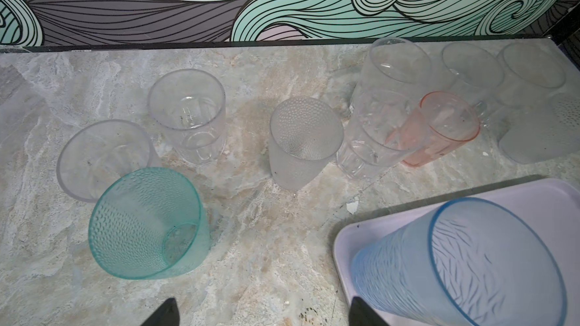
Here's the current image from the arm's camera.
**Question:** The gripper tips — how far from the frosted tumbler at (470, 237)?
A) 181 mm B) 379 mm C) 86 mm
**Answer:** A) 181 mm

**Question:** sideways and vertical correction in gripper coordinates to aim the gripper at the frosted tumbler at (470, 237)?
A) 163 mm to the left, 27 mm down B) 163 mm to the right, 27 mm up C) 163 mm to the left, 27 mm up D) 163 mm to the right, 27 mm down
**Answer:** D) 163 mm to the right, 27 mm down

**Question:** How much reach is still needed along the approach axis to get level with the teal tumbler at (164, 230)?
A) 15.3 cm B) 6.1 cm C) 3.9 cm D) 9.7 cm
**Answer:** A) 15.3 cm

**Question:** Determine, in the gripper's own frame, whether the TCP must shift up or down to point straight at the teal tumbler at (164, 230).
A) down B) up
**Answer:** A) down

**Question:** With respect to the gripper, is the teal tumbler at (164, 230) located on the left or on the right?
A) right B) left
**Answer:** B) left

